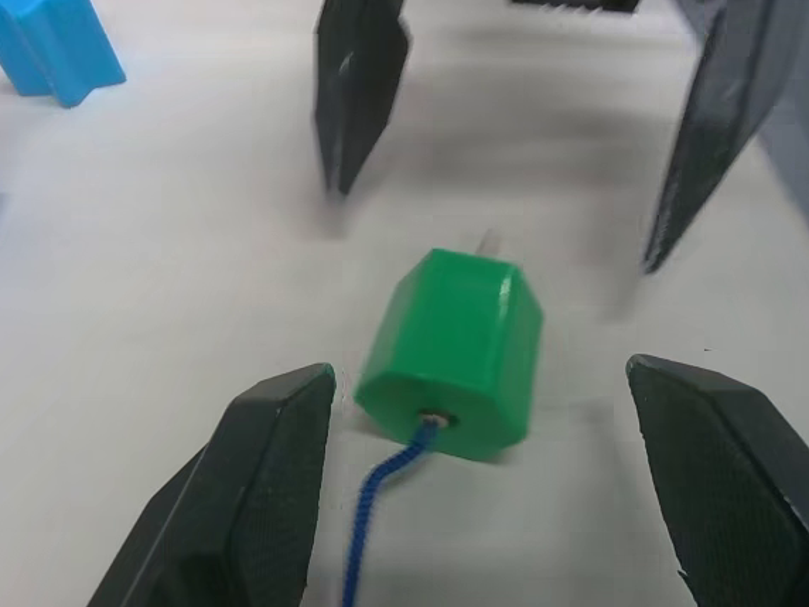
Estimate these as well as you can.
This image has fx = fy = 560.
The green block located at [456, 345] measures 3 cm across.
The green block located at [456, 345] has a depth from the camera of 9 cm.
